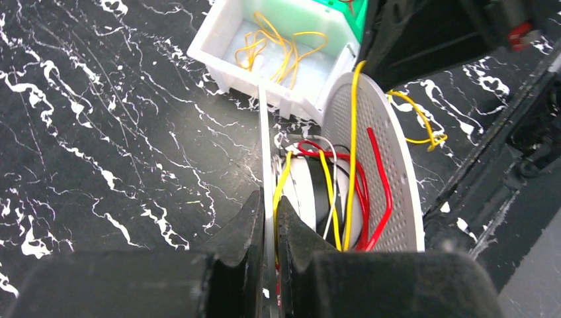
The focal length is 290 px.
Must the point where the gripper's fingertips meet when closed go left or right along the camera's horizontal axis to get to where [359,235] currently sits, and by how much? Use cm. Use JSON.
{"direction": "right", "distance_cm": 5.5}

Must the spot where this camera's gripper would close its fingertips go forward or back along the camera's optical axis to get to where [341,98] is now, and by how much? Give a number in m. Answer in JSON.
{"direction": "forward", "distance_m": 0.070}

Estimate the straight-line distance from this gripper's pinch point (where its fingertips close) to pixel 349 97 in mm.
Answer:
99

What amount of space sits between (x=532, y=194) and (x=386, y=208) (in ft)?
1.209

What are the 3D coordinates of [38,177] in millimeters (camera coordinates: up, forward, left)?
(-20, 375, 315)

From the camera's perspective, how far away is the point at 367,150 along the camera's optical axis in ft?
0.571

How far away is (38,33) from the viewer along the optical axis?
1.331ft

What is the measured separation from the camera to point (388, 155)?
14.5 centimetres

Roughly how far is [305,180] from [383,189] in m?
0.054

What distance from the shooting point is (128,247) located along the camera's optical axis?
363 millimetres

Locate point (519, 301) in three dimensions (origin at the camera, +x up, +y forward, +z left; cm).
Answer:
(-17.6, 35.7, -30.8)

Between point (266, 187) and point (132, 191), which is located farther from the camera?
point (132, 191)

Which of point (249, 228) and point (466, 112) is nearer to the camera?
point (249, 228)

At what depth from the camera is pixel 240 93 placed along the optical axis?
39.4cm

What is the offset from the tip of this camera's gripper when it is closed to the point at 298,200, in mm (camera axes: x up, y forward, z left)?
(-7, 34, -17)

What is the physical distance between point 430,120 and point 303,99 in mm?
197

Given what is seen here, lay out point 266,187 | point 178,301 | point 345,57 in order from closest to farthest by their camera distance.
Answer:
point 178,301
point 266,187
point 345,57

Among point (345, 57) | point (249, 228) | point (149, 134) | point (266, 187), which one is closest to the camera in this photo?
point (249, 228)

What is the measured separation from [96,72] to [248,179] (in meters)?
0.263

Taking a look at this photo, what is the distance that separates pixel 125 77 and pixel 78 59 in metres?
0.075

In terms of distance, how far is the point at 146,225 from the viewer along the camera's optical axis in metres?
0.367

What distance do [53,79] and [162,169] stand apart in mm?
206

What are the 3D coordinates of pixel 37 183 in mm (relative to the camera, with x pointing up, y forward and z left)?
(-28, 374, 315)

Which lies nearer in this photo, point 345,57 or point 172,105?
point 345,57

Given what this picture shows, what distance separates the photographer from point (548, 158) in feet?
1.215

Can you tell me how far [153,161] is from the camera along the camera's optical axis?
37.9 cm

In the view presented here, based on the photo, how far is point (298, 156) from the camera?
0.675ft
